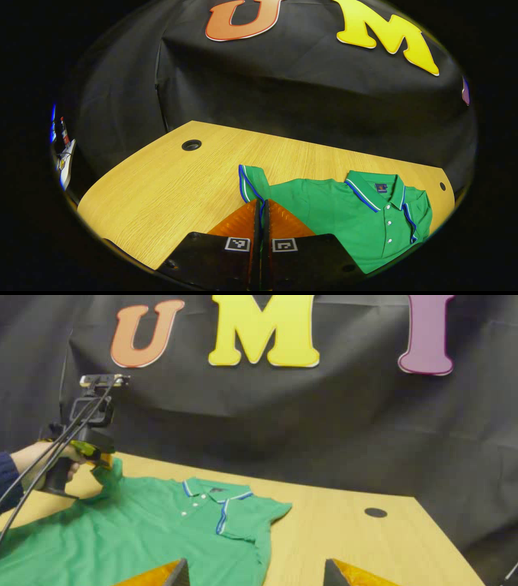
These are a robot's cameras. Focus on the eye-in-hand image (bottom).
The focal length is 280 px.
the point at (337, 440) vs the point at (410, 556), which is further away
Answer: It would be the point at (337, 440).
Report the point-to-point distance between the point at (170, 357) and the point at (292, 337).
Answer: 39.8 cm or so.
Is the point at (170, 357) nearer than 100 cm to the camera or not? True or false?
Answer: true
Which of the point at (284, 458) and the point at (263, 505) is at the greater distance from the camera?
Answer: The farther one is the point at (284, 458).
